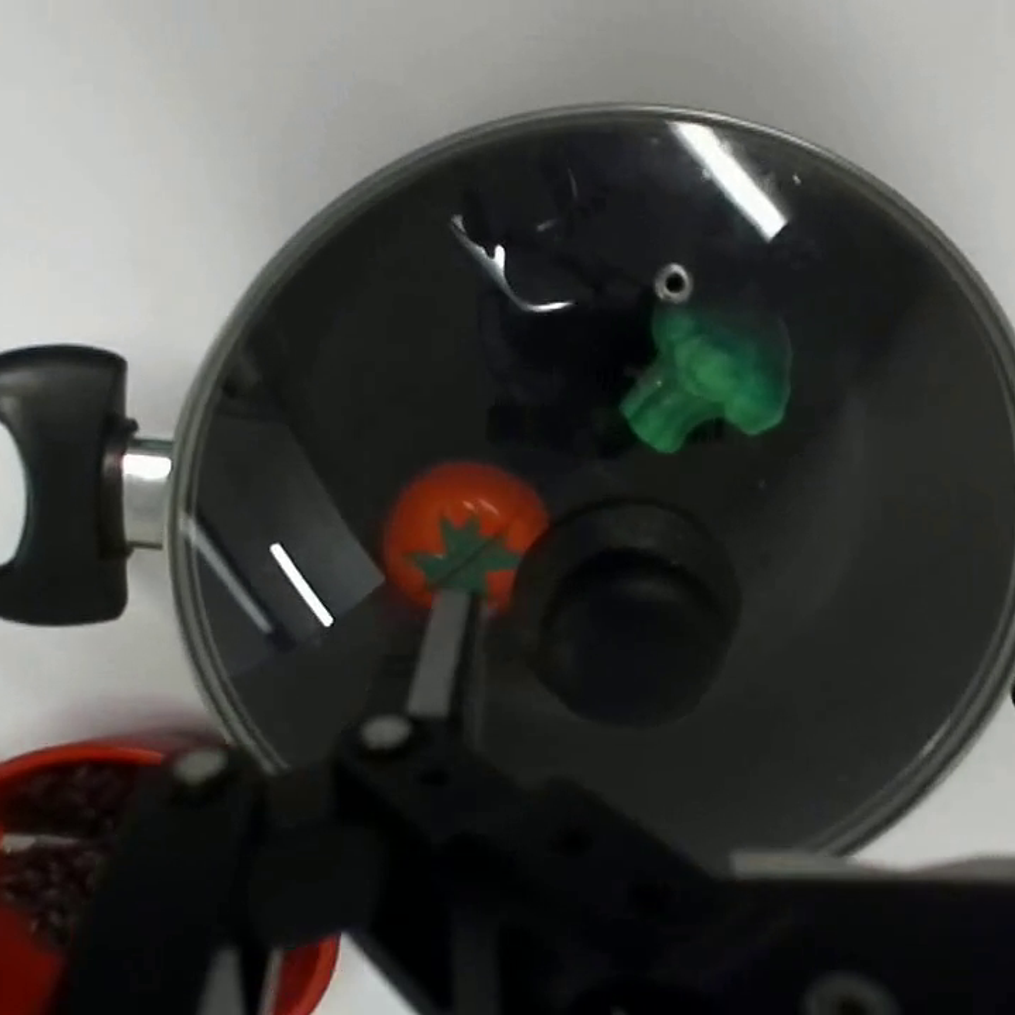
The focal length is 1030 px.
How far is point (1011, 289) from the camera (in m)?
0.380
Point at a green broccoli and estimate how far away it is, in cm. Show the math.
Location: (715, 372)
Endpoints: (637, 378), (790, 378)
Size in pixels = 790 − 637 = 153 px
Physical size ≈ 5.1 cm
Depth = focal length × physical size ÷ size in pixels = 1030 × 5.1 ÷ 153 = 34.3 cm
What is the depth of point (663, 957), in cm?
7.9
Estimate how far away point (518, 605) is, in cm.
25.9
